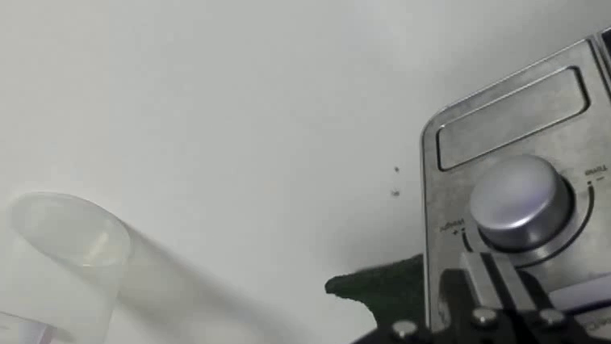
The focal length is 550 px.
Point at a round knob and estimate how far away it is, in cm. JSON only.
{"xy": [519, 203], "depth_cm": 17.5}
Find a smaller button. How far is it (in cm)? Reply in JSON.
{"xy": [605, 290], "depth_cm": 15.5}
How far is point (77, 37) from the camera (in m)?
0.244
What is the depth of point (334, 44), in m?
0.241
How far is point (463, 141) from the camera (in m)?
0.226
